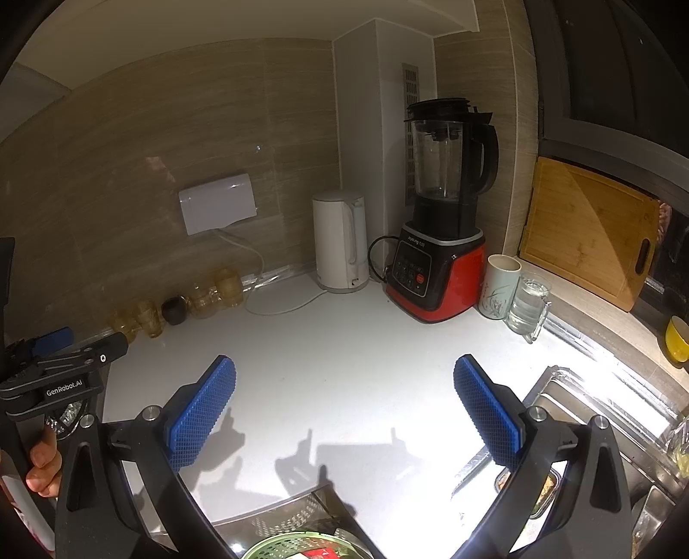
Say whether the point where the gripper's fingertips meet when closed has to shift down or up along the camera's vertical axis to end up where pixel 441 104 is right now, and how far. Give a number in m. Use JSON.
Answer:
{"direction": "up", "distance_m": 0.366}

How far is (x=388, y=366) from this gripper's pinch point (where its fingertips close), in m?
0.381

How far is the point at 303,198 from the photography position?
72.3cm

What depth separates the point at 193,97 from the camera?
1.453ft

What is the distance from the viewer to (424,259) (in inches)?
21.30

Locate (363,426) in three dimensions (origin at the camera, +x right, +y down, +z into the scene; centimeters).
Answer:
(3.1, 22.6, 37.6)

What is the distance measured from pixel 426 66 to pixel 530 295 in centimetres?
63.4

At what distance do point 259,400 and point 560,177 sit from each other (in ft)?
2.802

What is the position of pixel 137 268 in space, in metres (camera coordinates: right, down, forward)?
(-0.542, -0.039, 0.542)

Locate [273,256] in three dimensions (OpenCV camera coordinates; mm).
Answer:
(-204, -81, 752)

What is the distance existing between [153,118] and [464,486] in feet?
3.052

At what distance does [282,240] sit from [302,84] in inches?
18.03

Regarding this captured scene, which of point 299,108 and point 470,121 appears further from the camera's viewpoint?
point 299,108

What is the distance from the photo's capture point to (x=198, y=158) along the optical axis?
524 mm

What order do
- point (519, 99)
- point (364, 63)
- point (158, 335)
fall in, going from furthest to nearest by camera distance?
point (158, 335), point (364, 63), point (519, 99)

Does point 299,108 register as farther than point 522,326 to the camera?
Yes

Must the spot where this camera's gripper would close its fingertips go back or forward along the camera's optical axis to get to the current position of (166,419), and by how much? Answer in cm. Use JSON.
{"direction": "back", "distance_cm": 6.6}

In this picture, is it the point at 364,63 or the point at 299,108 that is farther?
the point at 299,108

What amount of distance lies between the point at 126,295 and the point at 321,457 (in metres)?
0.641

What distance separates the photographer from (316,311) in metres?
0.644

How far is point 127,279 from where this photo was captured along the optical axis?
0.536m

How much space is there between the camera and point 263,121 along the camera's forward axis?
565mm

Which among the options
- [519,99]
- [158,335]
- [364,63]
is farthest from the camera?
[158,335]

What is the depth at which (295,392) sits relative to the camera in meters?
0.440

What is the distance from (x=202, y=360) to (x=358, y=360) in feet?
1.112

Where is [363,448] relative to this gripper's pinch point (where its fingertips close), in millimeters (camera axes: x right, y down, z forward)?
(28, 210, 212)

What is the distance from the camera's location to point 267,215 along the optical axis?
68.8 centimetres
